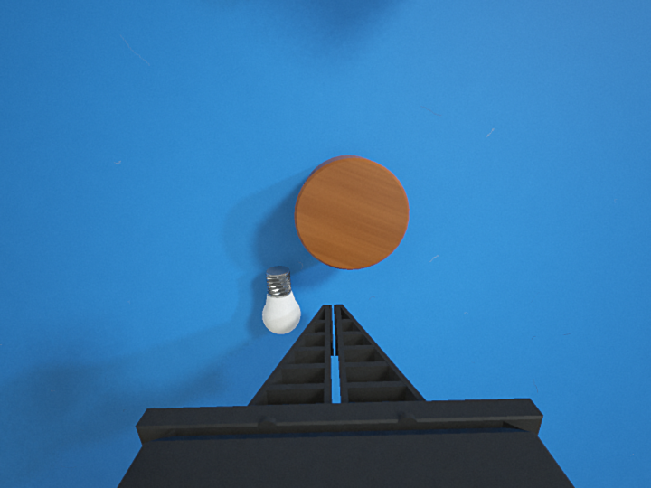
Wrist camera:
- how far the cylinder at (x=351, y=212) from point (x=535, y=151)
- 9.2 cm
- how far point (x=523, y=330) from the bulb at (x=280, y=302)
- 13.5 cm
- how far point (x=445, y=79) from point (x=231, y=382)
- 19.3 cm
